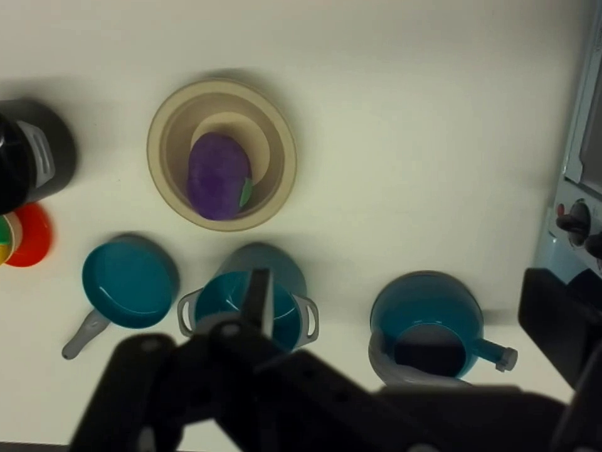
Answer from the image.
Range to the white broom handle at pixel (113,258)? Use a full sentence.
I can't tell, because I don't see any white broom handle.

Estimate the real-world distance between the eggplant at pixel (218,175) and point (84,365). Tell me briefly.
The eggplant at pixel (218,175) and point (84,365) are 36.7 centimeters apart.

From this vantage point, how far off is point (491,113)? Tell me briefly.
The camera is separated from point (491,113) by 45.7 centimeters.

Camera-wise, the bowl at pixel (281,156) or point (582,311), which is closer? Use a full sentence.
When the bowl at pixel (281,156) and point (582,311) are compared by distance to the camera, the closer is point (582,311).

